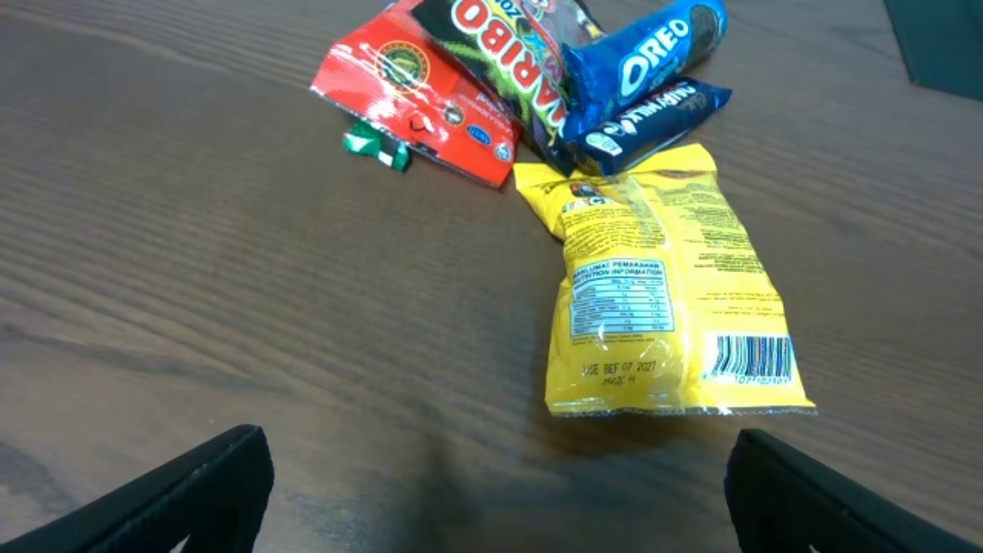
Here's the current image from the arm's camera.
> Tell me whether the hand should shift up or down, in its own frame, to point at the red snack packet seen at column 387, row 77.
up
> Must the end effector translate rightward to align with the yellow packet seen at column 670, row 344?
yes
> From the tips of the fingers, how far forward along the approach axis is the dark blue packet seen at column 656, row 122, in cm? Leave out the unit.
23.1
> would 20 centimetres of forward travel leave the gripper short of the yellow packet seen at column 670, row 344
no
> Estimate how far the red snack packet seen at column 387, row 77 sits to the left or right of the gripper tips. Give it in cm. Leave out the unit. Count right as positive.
-5.7
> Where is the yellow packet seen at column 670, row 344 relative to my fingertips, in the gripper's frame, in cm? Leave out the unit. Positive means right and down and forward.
[6.8, 3.6, 9.1]
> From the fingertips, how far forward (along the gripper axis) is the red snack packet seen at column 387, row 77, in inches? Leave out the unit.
8.3
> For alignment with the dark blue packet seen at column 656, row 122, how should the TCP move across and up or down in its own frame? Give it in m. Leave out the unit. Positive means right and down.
[0.094, -0.026]
